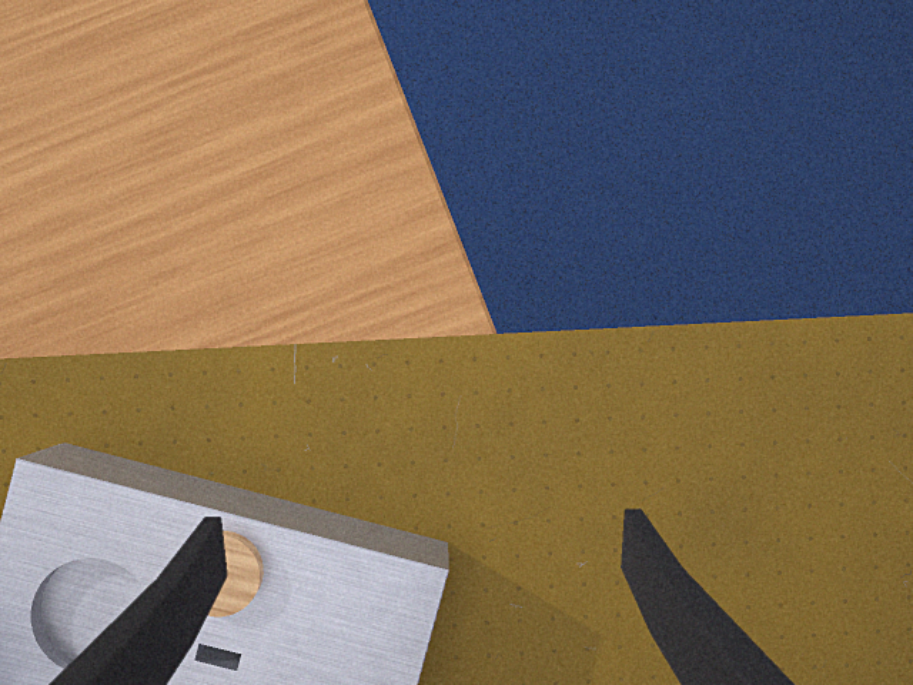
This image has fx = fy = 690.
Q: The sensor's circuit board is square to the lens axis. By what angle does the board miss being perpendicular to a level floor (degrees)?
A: Roughly 88 degrees.
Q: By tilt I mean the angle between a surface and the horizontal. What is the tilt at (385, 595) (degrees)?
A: Roughly 0 degrees.
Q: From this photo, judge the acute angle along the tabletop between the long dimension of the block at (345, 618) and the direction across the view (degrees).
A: Roughly 15 degrees.
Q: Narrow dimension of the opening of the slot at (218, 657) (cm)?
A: Roughly 0.8 centimetres.
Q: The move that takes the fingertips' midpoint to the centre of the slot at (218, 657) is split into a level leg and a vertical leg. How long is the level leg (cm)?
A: Roughly 12.0 centimetres.
